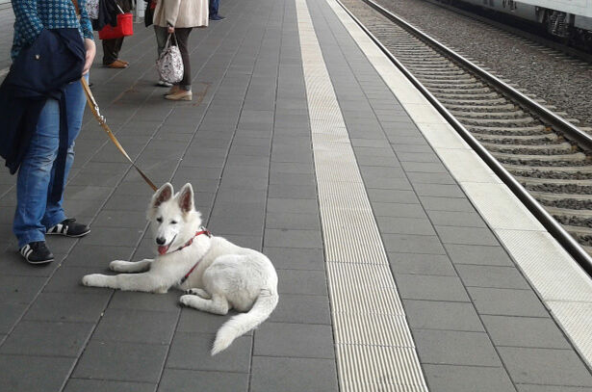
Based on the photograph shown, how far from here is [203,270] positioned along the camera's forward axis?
458cm

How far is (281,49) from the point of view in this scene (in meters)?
15.4

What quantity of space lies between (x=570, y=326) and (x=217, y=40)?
42.5ft

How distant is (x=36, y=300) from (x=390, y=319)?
187 cm

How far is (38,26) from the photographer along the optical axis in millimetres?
4722

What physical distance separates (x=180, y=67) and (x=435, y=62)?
761cm

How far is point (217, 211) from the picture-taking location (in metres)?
6.02

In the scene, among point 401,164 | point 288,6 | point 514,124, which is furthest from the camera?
point 288,6

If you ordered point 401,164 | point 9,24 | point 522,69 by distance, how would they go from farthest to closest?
point 9,24 → point 522,69 → point 401,164

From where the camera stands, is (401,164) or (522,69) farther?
(522,69)

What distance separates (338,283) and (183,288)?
893 mm

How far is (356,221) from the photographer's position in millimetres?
5964

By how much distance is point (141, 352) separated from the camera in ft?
12.8

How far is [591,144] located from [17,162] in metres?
6.27

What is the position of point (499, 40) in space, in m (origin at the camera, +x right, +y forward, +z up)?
(4.81, 19.63, 3.67)

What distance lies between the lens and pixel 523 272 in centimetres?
508

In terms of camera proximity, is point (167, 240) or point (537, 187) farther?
point (537, 187)

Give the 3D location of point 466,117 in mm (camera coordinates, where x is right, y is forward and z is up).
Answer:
(2230, 10863, 1020)

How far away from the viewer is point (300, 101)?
413 inches

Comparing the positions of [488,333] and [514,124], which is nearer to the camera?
[488,333]

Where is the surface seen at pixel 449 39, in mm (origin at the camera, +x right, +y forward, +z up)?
(3707, 20090, 3776)

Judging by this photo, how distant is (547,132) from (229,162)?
4.52 m

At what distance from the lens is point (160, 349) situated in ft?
12.9
